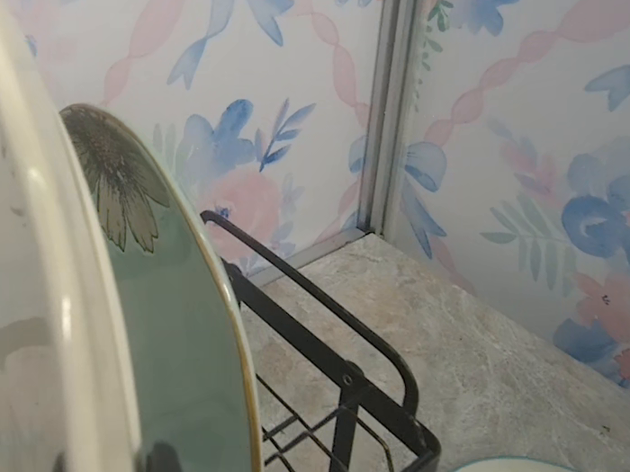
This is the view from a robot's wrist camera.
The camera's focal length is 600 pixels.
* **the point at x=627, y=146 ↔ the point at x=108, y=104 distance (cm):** 49.8
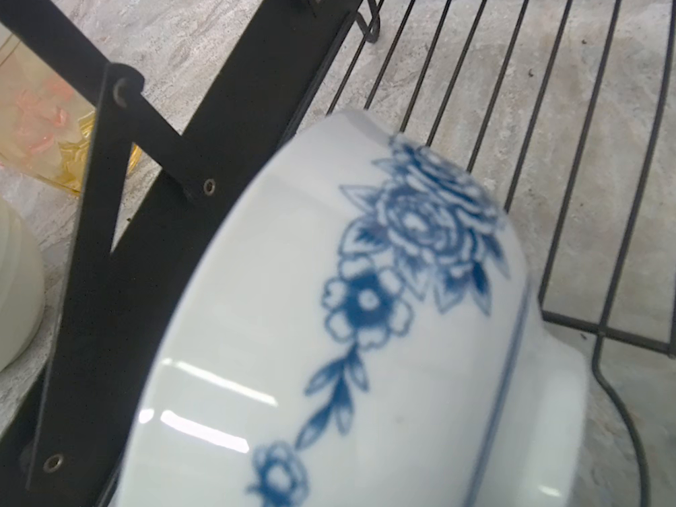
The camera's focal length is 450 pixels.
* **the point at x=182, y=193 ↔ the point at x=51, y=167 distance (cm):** 13.9
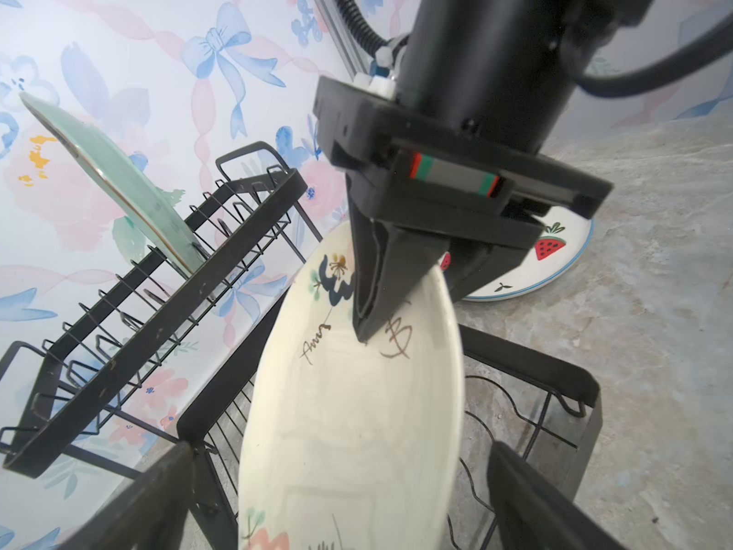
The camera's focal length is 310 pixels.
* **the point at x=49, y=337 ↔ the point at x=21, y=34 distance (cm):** 39.8
